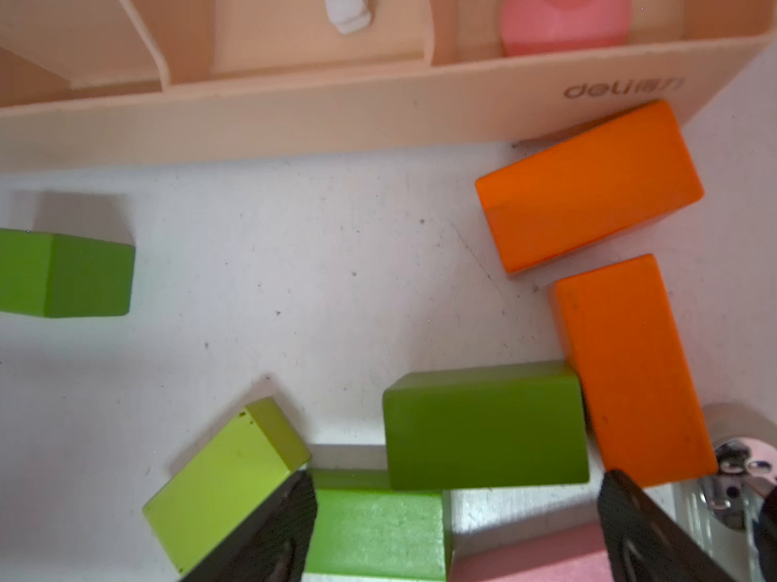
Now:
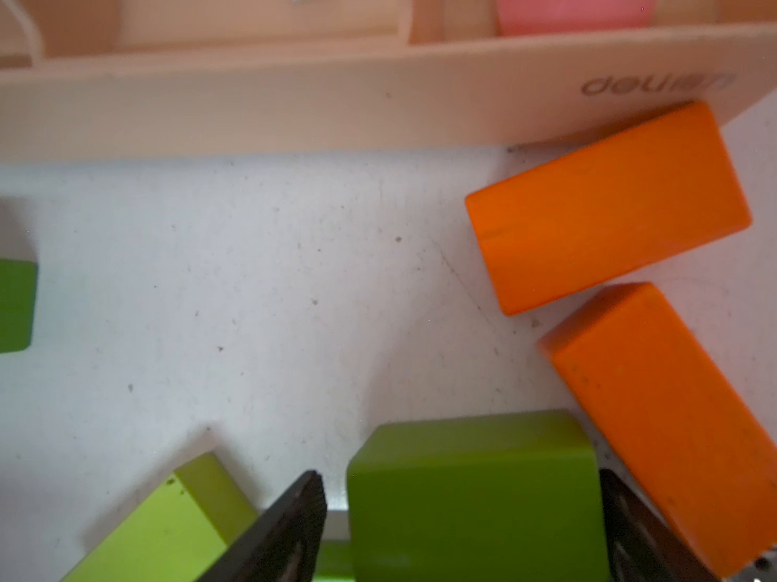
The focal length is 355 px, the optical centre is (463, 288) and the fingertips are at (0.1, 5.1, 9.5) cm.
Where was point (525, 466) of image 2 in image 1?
[523, 392]
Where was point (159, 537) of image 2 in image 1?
[233, 459]
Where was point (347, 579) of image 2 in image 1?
[382, 492]
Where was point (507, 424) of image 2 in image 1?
[511, 370]
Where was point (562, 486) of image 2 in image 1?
[552, 407]
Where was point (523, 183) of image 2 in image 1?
[520, 168]
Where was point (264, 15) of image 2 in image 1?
[321, 46]
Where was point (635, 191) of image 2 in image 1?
[609, 172]
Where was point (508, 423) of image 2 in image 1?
[512, 369]
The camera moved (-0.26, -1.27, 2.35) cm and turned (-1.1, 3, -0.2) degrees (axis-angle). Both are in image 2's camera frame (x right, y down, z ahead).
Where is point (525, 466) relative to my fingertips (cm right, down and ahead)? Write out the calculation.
Same point in image 1: (523, 392)
Lens distortion: small
Corrected for the turn = (523, 392) rotated by (1.1, -3, 0.2) degrees = (503, 384)
Parallax in y = 384 - 466 = -82 px
Pixels from centre = 384 - 288 = 96 px
Depth = (focal length * move down - pixels from centre * move ahead) / parallax = (355 * (-1.27) - 96 * 2.35) / (-82) = (-450.85 - 225.6) / (-82) = -676.45 / (-82) = 8.2 cm
Right of the camera: about 1.5 cm
Down from the camera: about 3.9 cm
Offset = (right, down, depth) - fingertips = (1.5, 3.9, 8.2) - (0.1, 5.1, 9.5) = (1.4, -1.2, -1.3) cm
Between the fingers? maybe
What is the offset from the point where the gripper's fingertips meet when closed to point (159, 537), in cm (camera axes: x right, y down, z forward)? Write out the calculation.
Same point in image 1: (233, 459)
Lens distortion: small
Corrected for the turn = (233, 459) rotated by (1.1, -3, 0.2) degrees = (207, 456)
Parallax in y = 456 - 537 = -81 px
Pixels from centre = 456 - 288 = 168 px
Depth = (focal length * move down - pixels from centre * move ahead) / parallax = (355 * (-1.27) - 168 * 2.35) / (-81) = (-450.85 - 394.8) / (-81) = -845.65 / (-81) = 10.4 cm
Right of the camera: about -8.9 cm
Down from the camera: about 6.9 cm
Offset = (right, down, depth) - fingertips = (-8.9, 6.9, 10.4) - (0.1, 5.1, 9.5) = (-9.0, 1.8, 0.9) cm
Between the fingers? no
